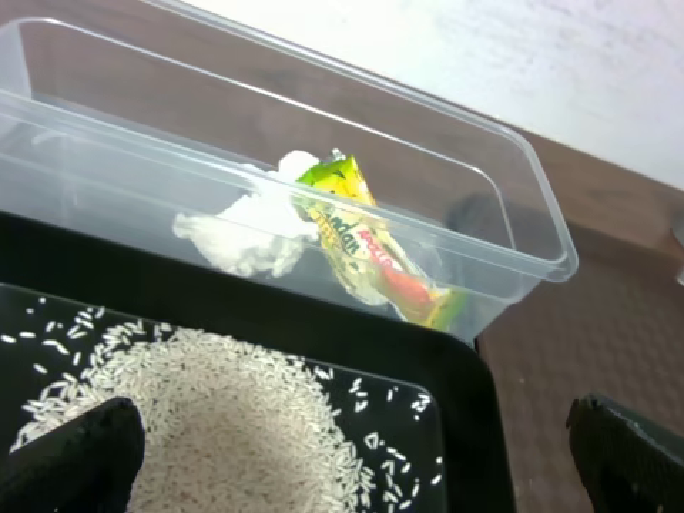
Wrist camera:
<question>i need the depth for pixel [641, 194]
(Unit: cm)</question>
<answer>Approximately 58.6 cm</answer>
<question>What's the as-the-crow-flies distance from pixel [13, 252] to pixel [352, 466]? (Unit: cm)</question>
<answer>Approximately 19.0 cm</answer>
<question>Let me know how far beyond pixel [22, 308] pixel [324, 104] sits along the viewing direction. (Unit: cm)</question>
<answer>Approximately 7.3 cm</answer>
